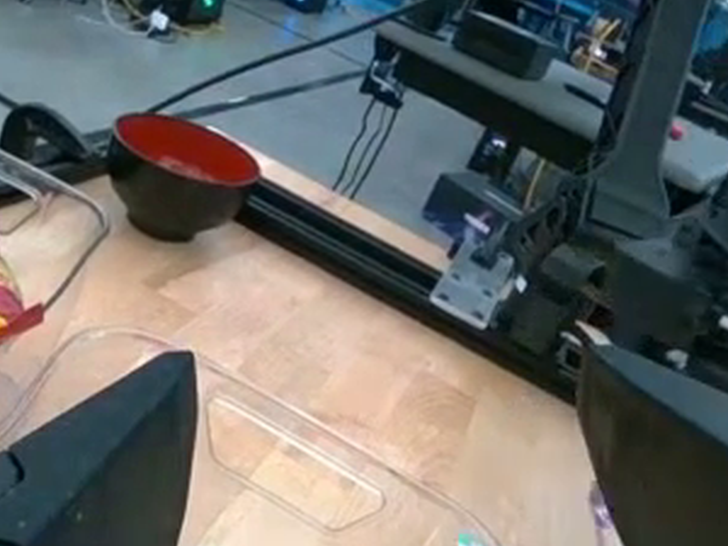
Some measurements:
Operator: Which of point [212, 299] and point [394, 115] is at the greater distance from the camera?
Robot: Point [394, 115]
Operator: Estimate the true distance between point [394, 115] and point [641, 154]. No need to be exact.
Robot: 0.62 m
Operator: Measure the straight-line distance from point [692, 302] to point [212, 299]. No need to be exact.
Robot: 0.30 m
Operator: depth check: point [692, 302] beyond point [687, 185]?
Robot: No
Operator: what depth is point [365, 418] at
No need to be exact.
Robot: 0.49 m
